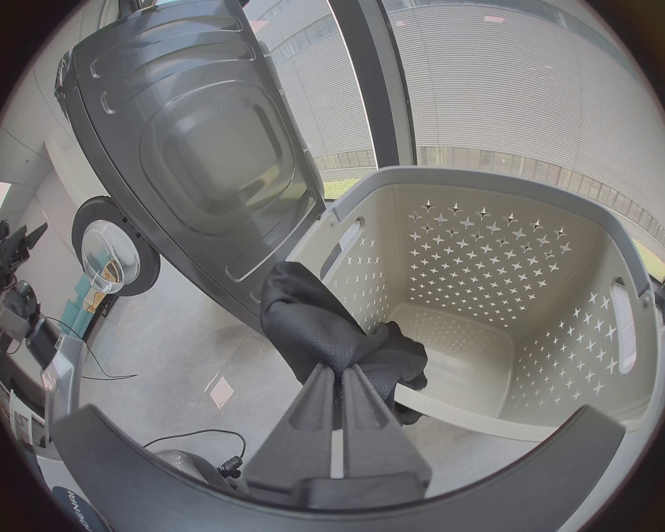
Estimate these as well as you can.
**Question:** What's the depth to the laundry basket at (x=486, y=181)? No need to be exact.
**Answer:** 7 inches.

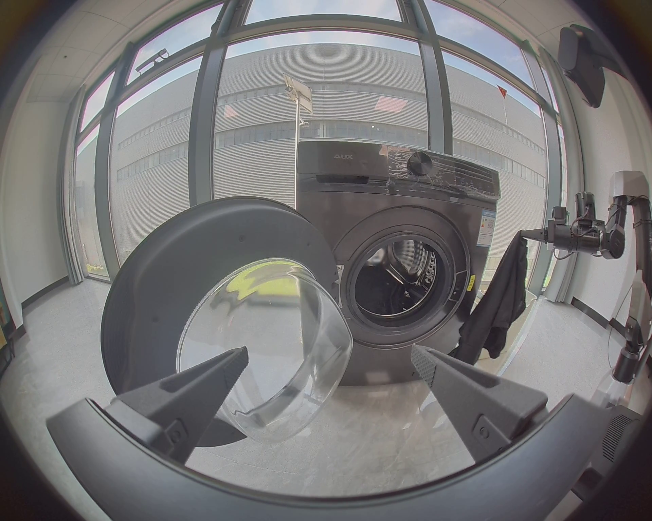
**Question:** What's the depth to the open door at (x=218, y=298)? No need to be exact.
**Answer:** 7 inches.

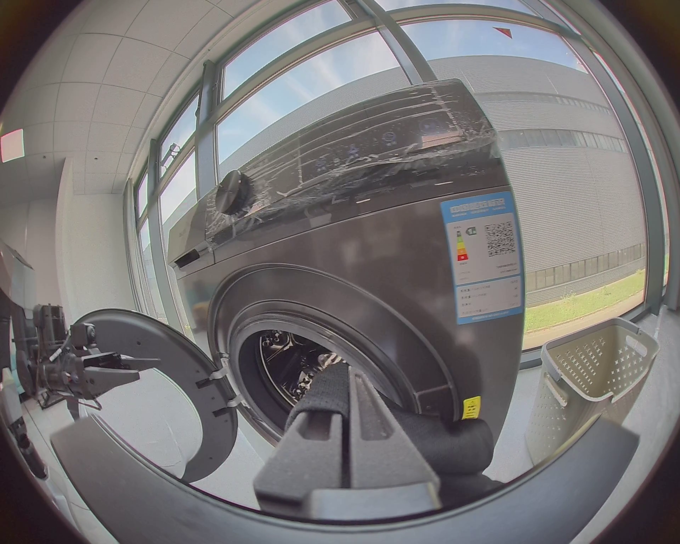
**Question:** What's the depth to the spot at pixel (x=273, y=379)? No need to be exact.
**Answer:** 16 inches.

